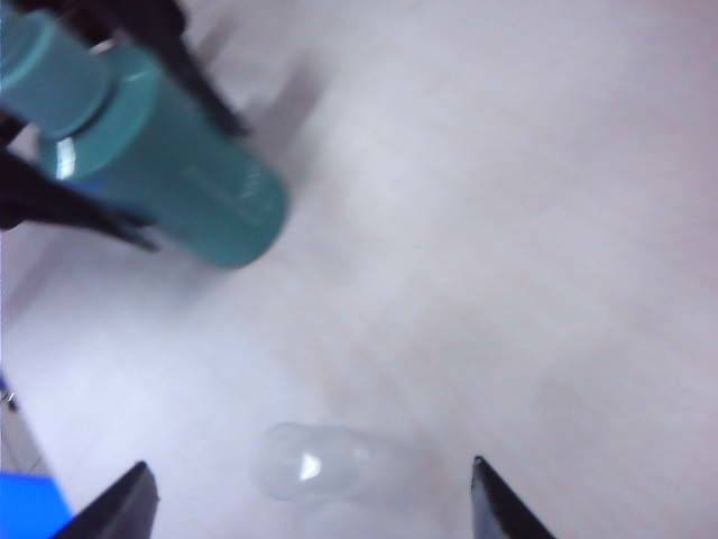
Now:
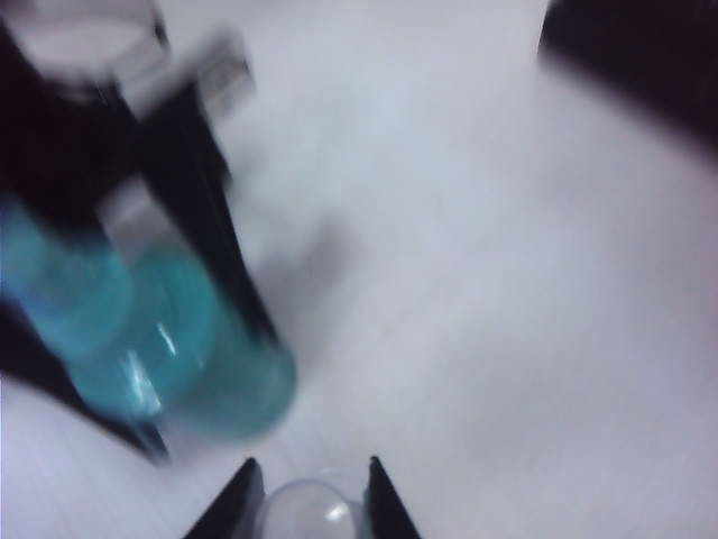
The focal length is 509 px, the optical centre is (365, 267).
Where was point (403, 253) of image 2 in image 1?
[380, 57]
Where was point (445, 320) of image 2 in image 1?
[430, 105]
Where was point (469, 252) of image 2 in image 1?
[446, 35]
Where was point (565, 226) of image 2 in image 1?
out of view
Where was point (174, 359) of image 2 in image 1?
[124, 117]
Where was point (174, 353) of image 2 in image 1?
[124, 111]
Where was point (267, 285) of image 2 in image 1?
[254, 127]
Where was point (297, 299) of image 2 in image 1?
[283, 130]
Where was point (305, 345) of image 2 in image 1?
[296, 168]
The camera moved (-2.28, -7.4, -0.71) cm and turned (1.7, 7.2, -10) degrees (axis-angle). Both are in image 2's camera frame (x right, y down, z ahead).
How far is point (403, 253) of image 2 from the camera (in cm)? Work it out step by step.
In image 1: (380, 57)
Lens distortion: small
With the camera's turn undone = (380, 57) rotated by (-1.7, -7.2, 10) degrees = (351, 75)
Disparity in y = 75 − 253 = -178 px
Pixels from centre = 75 − 267 = -192 px
Depth = (focal length × move down − pixels from centre × move ahead) / disparity = (509 × (-7.4) − (-192) × (-0.71)) / (-178) = (-3766.6 − 136.32) / (-178) = -3902.92 / (-178) = 21.9 cm
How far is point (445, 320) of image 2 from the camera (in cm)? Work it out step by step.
In image 1: (430, 105)
Lens distortion: small
With the camera's turn undone = (430, 105) rotated by (-1.7, -7.2, 10) degrees = (391, 131)
Disparity in y = 131 − 320 = -189 px
Pixels from centre = 131 − 267 = -136 px
Depth = (focal length × move down − pixels from centre × move ahead) / disparity = (509 × (-7.4) − (-136) × (-0.71)) / (-189) = (-3766.6 − 96.56) / (-189) = -3863.16 / (-189) = 20.4 cm
